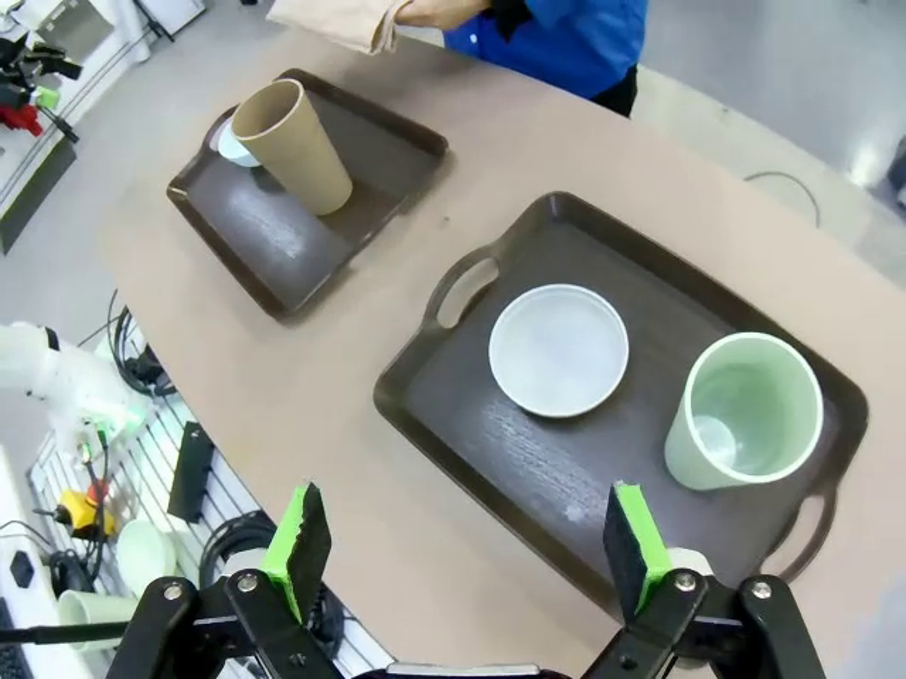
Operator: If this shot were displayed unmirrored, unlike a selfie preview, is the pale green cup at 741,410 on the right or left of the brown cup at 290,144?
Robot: right
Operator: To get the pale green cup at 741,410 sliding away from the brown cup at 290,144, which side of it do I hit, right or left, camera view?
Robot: left
